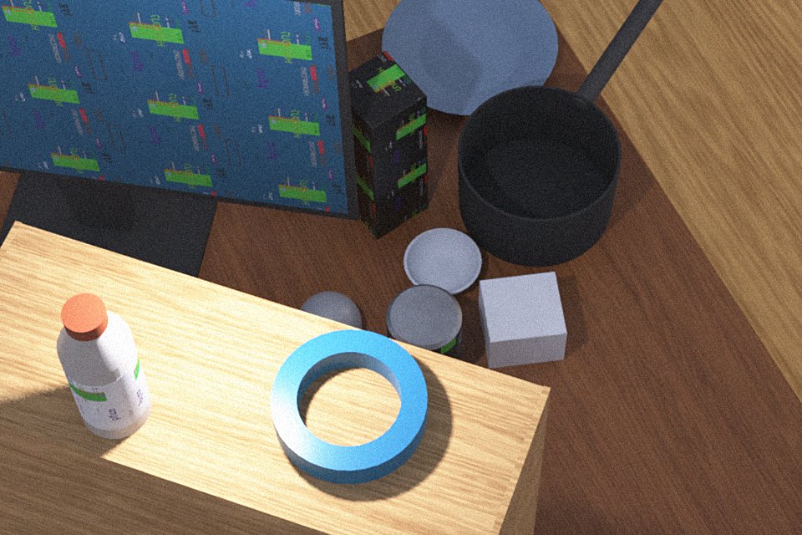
the surface at (513, 420) range from camera - 1.3 meters
range to the box at (522, 319) - 1.8 meters
the monitor at (172, 118) z-depth - 1.7 meters
the bottle at (103, 368) distance to camera - 1.2 meters
the pot at (545, 164) depth from viewpoint - 2.0 meters
the surface at (539, 282) camera depth - 1.8 meters
